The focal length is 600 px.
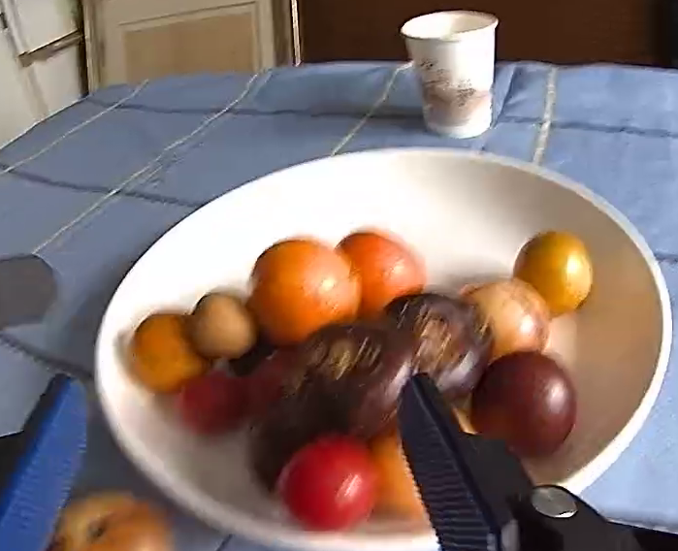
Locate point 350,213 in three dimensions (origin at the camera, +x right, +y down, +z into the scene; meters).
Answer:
(0.007, -0.036, 0.354)

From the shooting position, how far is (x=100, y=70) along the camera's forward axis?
4.868 ft

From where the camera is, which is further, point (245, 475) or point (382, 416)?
point (245, 475)

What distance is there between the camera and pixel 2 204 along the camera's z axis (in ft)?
1.54

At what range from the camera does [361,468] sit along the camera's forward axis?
0.549 ft

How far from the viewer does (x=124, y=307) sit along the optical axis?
0.910 ft

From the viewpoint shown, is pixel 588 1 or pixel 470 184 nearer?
pixel 470 184

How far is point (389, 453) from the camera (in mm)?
181

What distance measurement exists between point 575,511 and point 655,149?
395 mm

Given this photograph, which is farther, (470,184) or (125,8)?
(125,8)

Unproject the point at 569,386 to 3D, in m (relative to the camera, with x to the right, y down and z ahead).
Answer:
(0.082, 0.040, 0.199)

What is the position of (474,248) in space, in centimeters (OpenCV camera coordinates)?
(7.5, -1.4, 32.5)

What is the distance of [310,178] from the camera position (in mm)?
358

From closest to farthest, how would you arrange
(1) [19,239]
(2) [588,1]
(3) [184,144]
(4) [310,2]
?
(1) [19,239]
(3) [184,144]
(2) [588,1]
(4) [310,2]

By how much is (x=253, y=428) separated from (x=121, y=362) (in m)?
0.08

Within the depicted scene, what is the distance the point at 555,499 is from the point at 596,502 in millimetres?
144

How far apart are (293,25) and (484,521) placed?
1313 millimetres

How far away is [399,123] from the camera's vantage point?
19.16 inches

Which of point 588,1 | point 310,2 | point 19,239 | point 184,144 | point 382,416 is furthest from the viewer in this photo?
point 310,2

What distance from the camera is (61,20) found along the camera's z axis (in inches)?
56.68

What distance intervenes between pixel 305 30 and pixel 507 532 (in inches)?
53.75

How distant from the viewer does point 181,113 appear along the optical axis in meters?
0.59

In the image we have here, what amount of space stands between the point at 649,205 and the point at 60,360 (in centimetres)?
36.4
